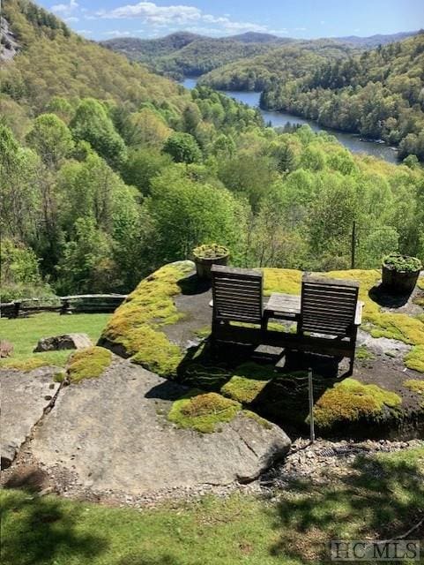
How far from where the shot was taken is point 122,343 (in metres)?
10.3

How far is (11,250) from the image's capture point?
2523cm

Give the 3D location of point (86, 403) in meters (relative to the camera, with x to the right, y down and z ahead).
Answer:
(-2.17, 2.10, 8.37)

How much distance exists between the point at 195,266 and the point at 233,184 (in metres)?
43.8

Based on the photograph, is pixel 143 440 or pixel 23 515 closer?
pixel 23 515

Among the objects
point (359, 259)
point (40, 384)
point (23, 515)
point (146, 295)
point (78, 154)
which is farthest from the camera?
point (78, 154)

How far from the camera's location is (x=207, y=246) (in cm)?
1416

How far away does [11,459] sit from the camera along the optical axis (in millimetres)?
7031

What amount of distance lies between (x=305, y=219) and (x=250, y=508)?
1372 inches

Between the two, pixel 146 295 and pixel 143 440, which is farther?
pixel 146 295

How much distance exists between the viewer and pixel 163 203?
3161 centimetres

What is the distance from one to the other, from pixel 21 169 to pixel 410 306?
3086 cm

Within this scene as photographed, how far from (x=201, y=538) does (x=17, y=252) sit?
23923mm

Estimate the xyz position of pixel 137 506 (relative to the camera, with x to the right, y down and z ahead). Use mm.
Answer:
(-949, 2829, 6105)

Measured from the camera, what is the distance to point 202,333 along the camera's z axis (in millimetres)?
10781

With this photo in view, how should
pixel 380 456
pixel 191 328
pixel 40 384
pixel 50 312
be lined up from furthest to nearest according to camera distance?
pixel 50 312 > pixel 191 328 > pixel 40 384 > pixel 380 456

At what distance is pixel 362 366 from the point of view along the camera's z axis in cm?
938

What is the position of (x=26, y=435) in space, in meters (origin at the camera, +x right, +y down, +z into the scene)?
(-2.90, 2.39, 7.55)

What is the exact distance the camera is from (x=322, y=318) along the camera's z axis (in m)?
8.78

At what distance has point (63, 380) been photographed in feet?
29.4

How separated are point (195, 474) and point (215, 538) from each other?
4.44 ft

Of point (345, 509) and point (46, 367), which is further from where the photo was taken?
point (46, 367)

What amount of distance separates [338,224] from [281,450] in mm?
31543
